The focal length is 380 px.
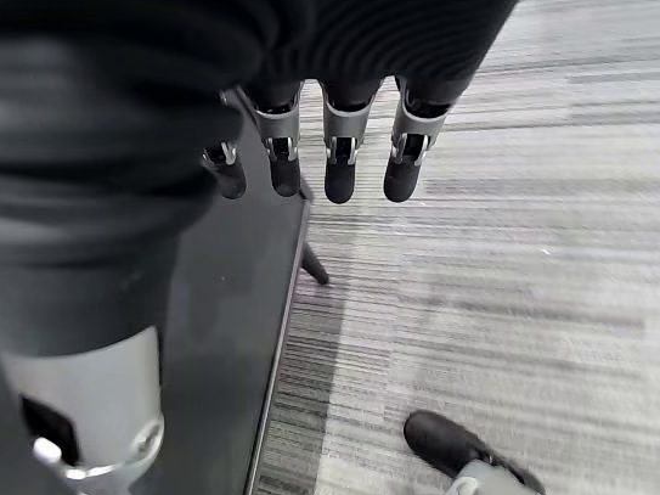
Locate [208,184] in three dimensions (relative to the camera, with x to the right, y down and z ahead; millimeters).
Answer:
(-23, -12, 74)

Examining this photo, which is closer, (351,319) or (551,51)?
(351,319)

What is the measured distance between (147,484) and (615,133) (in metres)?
0.775

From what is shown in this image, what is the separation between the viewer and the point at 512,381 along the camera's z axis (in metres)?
0.542

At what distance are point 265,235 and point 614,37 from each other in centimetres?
72.1

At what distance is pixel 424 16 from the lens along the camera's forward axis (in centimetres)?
7.4

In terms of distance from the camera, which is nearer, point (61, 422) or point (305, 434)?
point (61, 422)

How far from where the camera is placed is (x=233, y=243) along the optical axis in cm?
31.5

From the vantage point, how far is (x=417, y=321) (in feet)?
1.990

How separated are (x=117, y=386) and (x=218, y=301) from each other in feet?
0.779

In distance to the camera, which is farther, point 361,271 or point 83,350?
point 361,271

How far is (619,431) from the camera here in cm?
49.0

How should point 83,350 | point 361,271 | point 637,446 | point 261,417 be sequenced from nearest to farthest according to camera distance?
1. point 83,350
2. point 261,417
3. point 637,446
4. point 361,271

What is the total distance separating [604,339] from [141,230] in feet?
2.081

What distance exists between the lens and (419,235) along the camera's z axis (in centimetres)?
66.0

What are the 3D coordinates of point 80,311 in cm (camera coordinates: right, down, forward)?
(-3.9, 1.0, 5.9)

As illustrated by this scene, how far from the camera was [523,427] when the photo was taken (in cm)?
51.8

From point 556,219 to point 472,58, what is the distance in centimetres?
60.8

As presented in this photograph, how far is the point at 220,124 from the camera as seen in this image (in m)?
0.071

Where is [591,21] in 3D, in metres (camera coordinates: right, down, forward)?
(0.453, -0.390, 0.725)

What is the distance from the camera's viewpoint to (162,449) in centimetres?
24.3

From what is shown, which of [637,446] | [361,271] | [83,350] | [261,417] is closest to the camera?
[83,350]
